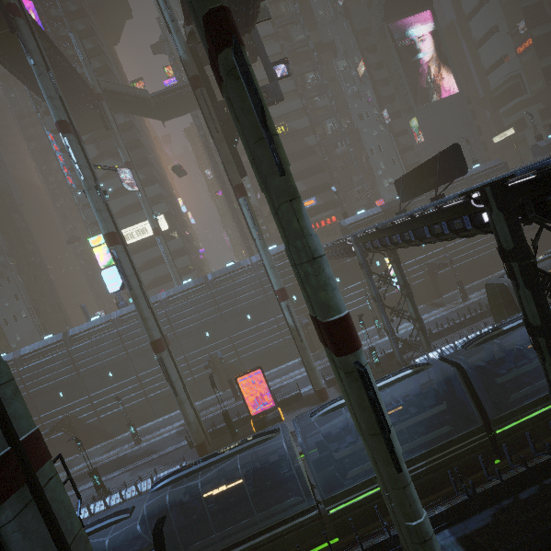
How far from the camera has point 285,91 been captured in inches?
1824

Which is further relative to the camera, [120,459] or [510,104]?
[510,104]

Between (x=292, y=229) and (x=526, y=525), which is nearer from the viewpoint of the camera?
(x=292, y=229)

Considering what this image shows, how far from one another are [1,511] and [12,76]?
322 feet

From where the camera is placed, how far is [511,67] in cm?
6114

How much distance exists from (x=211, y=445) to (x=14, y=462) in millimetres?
18793

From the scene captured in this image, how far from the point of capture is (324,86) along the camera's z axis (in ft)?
158

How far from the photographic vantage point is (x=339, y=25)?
50263 mm

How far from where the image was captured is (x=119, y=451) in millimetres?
30522

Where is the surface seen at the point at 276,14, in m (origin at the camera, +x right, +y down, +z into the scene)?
(0.09, -43.01, 49.28)

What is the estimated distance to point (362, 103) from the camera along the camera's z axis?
50.7 meters

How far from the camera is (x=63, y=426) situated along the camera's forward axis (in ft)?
107

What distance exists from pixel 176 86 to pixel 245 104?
3985 centimetres

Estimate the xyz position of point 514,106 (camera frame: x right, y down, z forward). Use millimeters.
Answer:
(50551, -35783, 63730)

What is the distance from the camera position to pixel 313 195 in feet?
155

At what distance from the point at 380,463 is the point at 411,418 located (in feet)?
17.3

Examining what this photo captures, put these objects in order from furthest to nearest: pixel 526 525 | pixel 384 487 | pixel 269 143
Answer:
pixel 526 525 > pixel 384 487 > pixel 269 143

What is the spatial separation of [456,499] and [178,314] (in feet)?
100

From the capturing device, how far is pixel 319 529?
12.6 meters

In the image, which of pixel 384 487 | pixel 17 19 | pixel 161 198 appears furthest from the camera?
pixel 161 198

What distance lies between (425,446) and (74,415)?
1492 inches

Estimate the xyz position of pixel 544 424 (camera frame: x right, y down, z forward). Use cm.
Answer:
(1240, 690, 1368)

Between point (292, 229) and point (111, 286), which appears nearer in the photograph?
point (292, 229)
